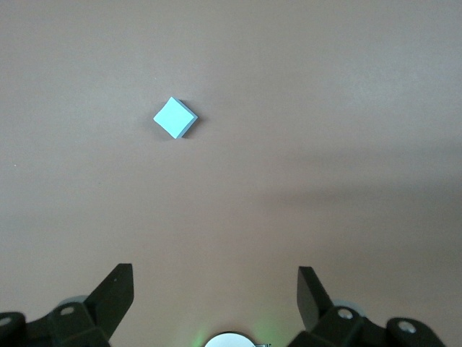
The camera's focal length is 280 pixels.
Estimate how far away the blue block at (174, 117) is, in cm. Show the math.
True size ≈ 6.5 cm
Opposite edges: (163, 107), (188, 129)
Apparent size = √((188 - 163)² + (129 - 107)²) = 33 px
Depth = focal length · true size / apparent size = 280 · 6.5 / 33 = 55.2 cm
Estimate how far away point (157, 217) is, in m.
0.667
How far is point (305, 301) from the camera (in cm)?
13.5
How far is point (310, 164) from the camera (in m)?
0.638
